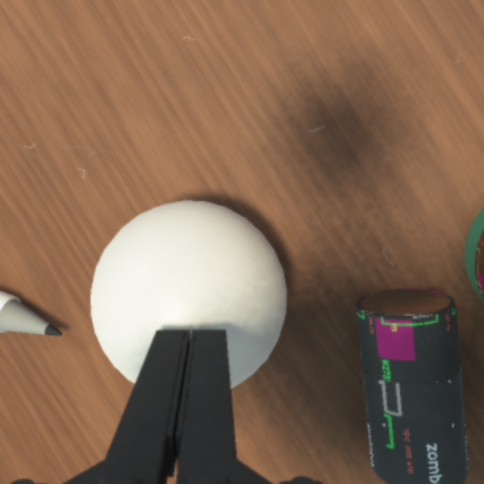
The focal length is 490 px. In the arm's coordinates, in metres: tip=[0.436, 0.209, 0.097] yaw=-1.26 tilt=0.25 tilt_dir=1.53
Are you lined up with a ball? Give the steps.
Ball: pixel (188, 286)
Going straight down, the gripper lands at: (195, 339)
Offset right in the picture ≈ -0.003 m
Offset up in the picture ≈ 0.015 m
Picture right, in the arm's axes = (cos(yaw), sin(yaw)) = (cos(-1.26), sin(-1.26)) = (0.306, -0.952)
Picture up, in the arm's axes = (-sin(yaw), cos(yaw)) = (0.952, 0.306)
Move = offset right × picture right + offset up × picture up = -0.003 × (0.306, -0.952) + 0.015 × (0.952, 0.306) = (0.013, 0.007) m
Goal = tip + move = (0.436, 0.209) + (0.013, 0.007) = (0.449, 0.216) m
Distance to move = √(0.013² + 0.007²) = 0.015 m
Lined up (within 0.02 m)? 0.015 < 0.02, so yes
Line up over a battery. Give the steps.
Battery: pixel (413, 389)
Going straight down, the gripper lands at: (195, 339)
Offset right in the picture ≈ 0.064 m
Offset up in the picture ≈ -0.024 m
Picture right, in the arm's axes = (cos(yaw), sin(yaw)) = (cos(-1.26), sin(-1.26)) = (0.306, -0.952)
Picture up, in the arm's axes = (-sin(yaw), cos(yaw)) = (0.952, 0.306)
Move = offset right × picture right + offset up × picture up = 0.064 × (0.306, -0.952) + (-0.024) × (0.952, 0.306) = (-0.003, -0.068) m
Goal = tip + move = (0.436, 0.209) + (-0.003, -0.068) = (0.433, 0.141) m
Distance to move = √((-0.003)² + (-0.068)²) = 0.068 m
Lined up before the move (within 0.02 m)? 0.068 ≥ 0.02, so no
